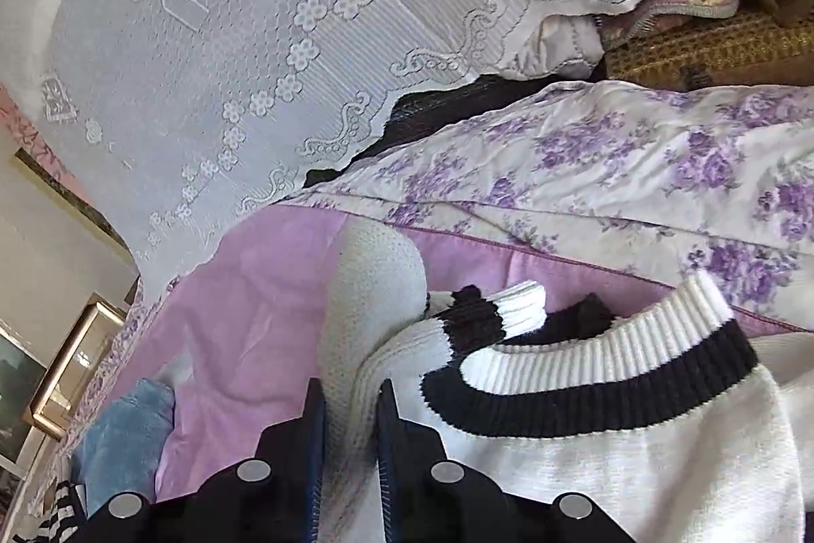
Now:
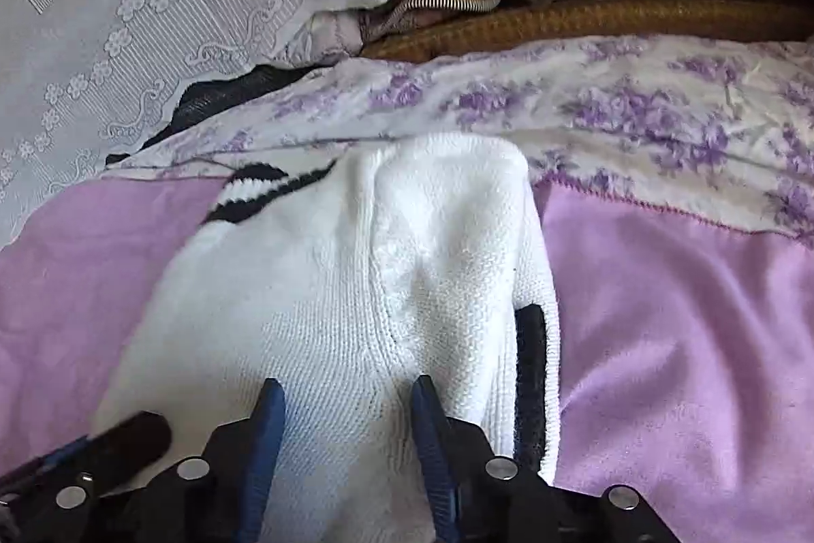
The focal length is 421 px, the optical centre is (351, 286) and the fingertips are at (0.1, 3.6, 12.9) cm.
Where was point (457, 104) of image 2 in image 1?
[777, 201]
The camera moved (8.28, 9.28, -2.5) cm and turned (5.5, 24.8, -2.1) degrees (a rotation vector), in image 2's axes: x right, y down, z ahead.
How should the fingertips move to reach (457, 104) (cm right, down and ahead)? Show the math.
Same point in image 1: (777, 201)
Lens distortion: significant, but it mostly cancels in the depth
With the camera's turn undone = (777, 201) rotated by (-5.5, -24.8, 2.1) degrees = (508, 267)
Disparity in y = 267 - 104 = 163 px
Pixels from centre = 267 - 286 = -19 px
Depth = (focal length * move down - pixels from centre * move ahead) / disparity = (421 * 9.28 - (-19) * (-2.5)) / 163 = (3906.88 - 47.5) / 163 = 3859.38 / 163 = 23.7 cm
Right of the camera: about 6.6 cm
Down from the camera: about -11.3 cm
From the fingertips = (right, down, depth) - fingertips = (6.6, -11.3, 23.7) - (0.1, 3.6, 12.9) = (6.5, -14.9, 10.8) cm
Between the fingers? no
